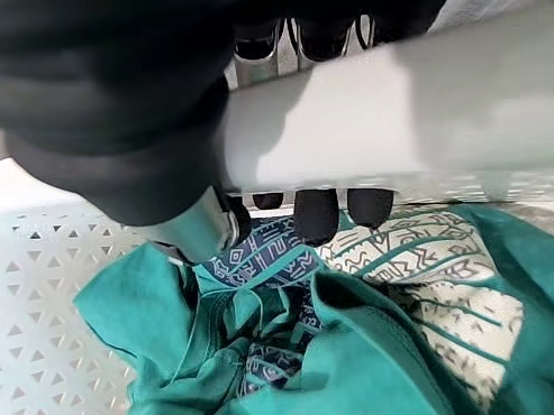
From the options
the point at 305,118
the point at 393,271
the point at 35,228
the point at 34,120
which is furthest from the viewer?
the point at 35,228

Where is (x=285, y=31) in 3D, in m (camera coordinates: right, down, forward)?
(0.003, -0.058, 0.117)

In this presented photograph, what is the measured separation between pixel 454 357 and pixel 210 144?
0.10 meters

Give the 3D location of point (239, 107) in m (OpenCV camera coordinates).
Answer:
(-0.008, -0.021, 0.073)

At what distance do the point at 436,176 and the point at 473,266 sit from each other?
0.06 meters

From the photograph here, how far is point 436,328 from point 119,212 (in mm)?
102

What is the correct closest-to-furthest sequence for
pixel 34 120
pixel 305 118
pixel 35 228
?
pixel 34 120 → pixel 305 118 → pixel 35 228

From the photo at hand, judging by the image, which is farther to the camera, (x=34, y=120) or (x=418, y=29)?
(x=418, y=29)

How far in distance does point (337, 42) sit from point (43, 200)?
0.389ft

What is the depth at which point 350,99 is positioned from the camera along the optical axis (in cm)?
6.3

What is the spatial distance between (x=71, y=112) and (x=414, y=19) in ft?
0.24

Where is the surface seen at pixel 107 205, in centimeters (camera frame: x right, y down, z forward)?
(-3.0, 0.0, 6.3)

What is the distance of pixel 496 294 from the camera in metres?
0.11

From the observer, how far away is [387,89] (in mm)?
59

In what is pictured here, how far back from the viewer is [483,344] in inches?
4.20

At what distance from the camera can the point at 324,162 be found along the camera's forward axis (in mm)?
69

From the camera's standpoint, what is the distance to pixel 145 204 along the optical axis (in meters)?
0.06

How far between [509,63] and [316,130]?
0.104ft

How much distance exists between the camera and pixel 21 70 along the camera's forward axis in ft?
0.13

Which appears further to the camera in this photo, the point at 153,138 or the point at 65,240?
the point at 65,240

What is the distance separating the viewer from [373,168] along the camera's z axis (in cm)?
6.7

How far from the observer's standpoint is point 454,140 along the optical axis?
0.186 feet
